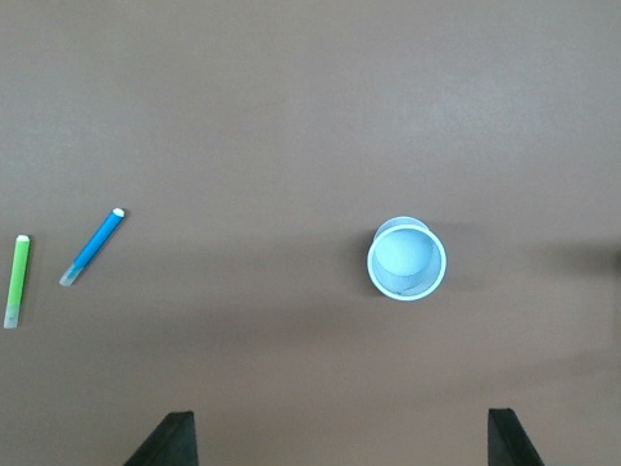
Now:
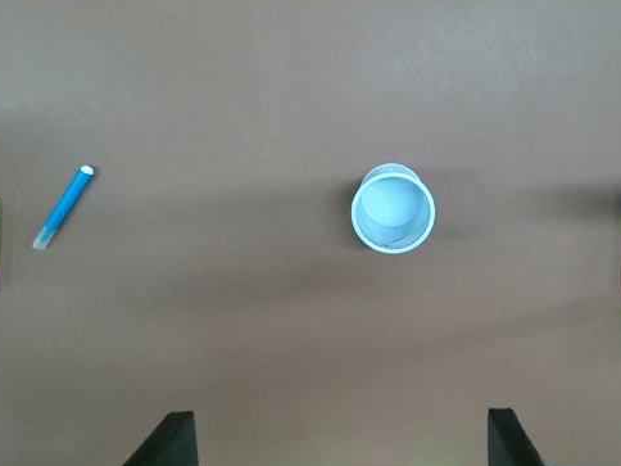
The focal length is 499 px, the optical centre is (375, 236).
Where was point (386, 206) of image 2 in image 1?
[399, 255]
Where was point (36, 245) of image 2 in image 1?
[62, 282]
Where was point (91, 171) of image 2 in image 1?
[122, 213]
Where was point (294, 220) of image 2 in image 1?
[311, 266]
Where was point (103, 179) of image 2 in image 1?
[132, 221]
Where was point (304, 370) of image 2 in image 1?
[312, 414]
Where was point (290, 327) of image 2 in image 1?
[301, 371]
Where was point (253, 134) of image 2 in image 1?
[277, 184]
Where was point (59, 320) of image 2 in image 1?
[77, 356]
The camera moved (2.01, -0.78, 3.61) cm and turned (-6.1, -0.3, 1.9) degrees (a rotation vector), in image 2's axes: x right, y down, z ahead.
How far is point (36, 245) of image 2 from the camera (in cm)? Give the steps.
Same point in image 1: (62, 282)
Lens distortion: small
Corrected for the turn = (62, 282) rotated by (6.1, 0.3, -1.9) degrees = (68, 239)
Parallax in x = 68 − 36 = 32 px
Pixels from centre = 68 − 375 = -307 px
Depth = (focal length × move right − pixels from centre × move ahead) ÷ parallax = (499 × 2.01 − (-307) × 3.61) ÷ 32 = (1002.99 − (-1108.27)) ÷ 32 = 2111.26 ÷ 32 = 66.0 cm
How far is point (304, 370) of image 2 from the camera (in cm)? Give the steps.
Same point in image 1: (312, 414)
Lens distortion: small
Corrected for the turn = (312, 414) rotated by (6.1, 0.3, -1.9) degrees = (321, 358)
Parallax in x = 321 − 304 = 17 px
Pixels from centre = 321 − 375 = -54 px
Depth = (focal length × move right − pixels from centre × move ahead) ÷ parallax = (499 × 2.01 − (-54) × 3.61) ÷ 17 = (1002.99 − (-194.94)) ÷ 17 = 1197.93 ÷ 17 = 70.5 cm
